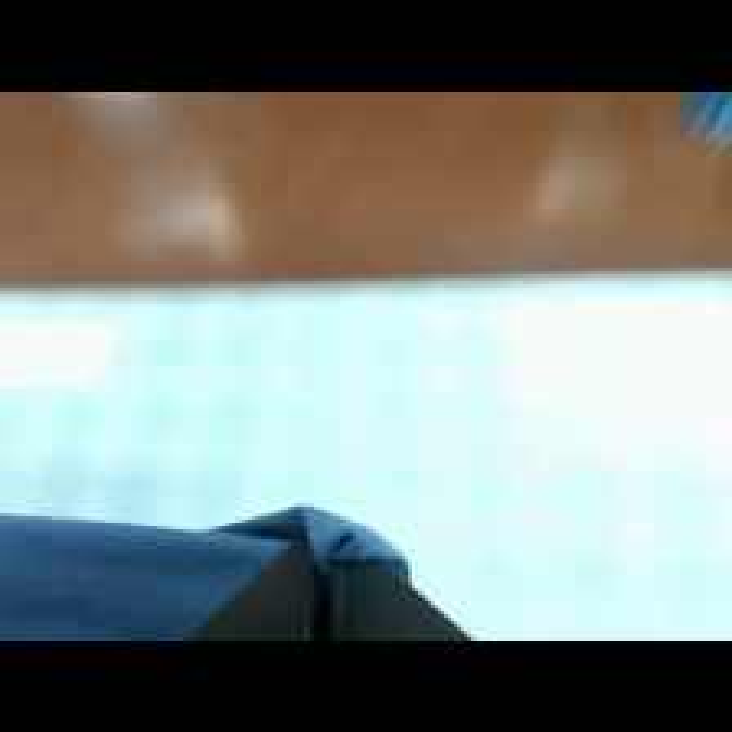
[request] Report the depth value at the spot at pixel x=593, y=321. In centimeters, please.
[reply] It's 70.4 centimeters away.
[request] Let me know the depth of the spot at pixel x=619, y=547. In centimeters, please.
[reply] The camera is 59.4 centimeters from the spot at pixel x=619, y=547.
[request] I want to know how far the spot at pixel x=220, y=168 is from the spot at pixel x=357, y=367. In centimeters, please.
[reply] Close to 22.4 centimeters.
